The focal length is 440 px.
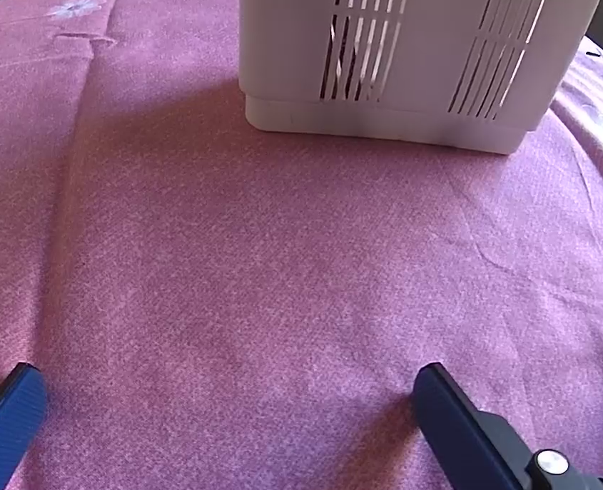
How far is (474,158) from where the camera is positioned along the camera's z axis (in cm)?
18.6

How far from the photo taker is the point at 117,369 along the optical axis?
0.109 metres

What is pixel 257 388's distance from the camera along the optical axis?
0.113 m

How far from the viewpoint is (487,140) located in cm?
18.0

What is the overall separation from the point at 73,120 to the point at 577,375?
224 mm

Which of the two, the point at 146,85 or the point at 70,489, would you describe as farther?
the point at 146,85

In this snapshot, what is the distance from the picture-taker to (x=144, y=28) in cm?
22.5

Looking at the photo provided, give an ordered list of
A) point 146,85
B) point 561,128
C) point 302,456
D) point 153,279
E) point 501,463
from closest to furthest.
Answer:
point 501,463 → point 302,456 → point 153,279 → point 146,85 → point 561,128

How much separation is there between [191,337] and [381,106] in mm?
110

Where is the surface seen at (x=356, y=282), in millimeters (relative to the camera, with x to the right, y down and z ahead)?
(17, 12, 138)

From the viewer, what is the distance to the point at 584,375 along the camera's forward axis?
0.127m

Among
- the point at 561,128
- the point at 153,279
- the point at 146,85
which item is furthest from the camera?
the point at 561,128

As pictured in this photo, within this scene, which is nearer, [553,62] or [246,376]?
[246,376]

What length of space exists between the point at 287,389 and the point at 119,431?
0.046 m

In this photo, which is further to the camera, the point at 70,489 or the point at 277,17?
the point at 277,17

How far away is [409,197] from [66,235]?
12.5cm

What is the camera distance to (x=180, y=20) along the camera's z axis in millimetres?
234

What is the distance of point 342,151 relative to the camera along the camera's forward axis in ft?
0.573

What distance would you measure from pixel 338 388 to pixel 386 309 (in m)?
0.030

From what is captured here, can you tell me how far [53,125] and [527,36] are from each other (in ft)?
0.645

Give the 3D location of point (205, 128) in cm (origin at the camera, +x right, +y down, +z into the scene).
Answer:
(-3.8, -4.8, 17.3)

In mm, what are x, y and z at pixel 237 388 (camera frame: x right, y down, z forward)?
(-16, 38, 112)

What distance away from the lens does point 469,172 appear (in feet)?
0.588
